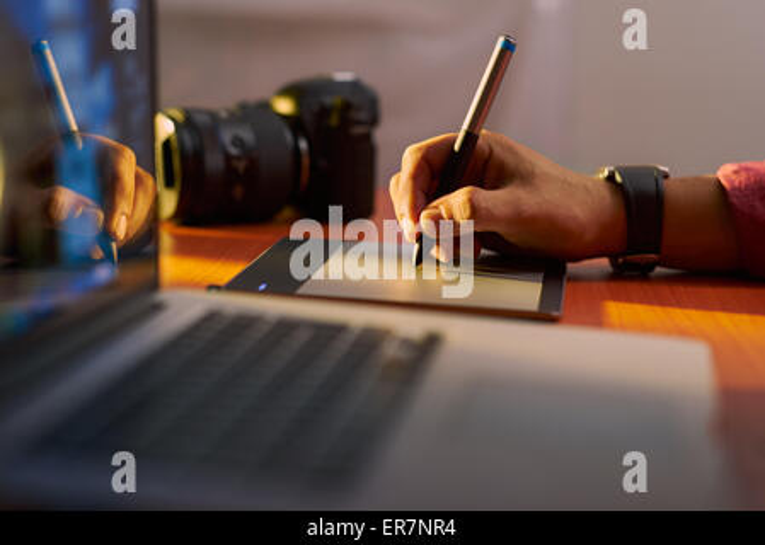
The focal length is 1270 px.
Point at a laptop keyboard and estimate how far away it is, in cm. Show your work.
Pixel: (253, 401)
Opposite edges: (34, 448), (423, 370)
Apparent size = √((423 − 34)² + (448 − 370)²) = 397 px
Real size ≈ 15.6 cm
Depth = focal length × real size / apparent size = 1270 × 15.6 / 397 = 49.9 cm
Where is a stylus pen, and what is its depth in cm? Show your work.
Pixel: (471, 126)
Opposite edges: (414, 264), (510, 36)
Apparent size = √((510 − 414)² + (264 − 36)²) = 247 px
Real size ≈ 14.3 cm
Depth = focal length × real size / apparent size = 1270 × 14.3 / 247 = 73.5 cm
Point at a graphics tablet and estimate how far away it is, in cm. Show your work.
Pixel: (404, 280)
Opposite edges: (247, 266), (561, 290)
Apparent size = √((561 − 247)² + (290 − 266)²) = 315 px
Real size ≈ 17.4 cm
Depth = focal length × real size / apparent size = 1270 × 17.4 / 315 = 70.2 cm
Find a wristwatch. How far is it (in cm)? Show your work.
Pixel: (639, 215)
Opposite edges: (639, 166), (641, 273)
Apparent size = √((641 − 639)² + (273 − 166)²) = 107 px
Real size ≈ 6.3 cm
Depth = focal length × real size / apparent size = 1270 × 6.3 / 107 = 74.8 cm
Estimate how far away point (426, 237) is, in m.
0.744
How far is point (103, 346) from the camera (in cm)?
53.2
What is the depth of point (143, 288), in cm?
60.7
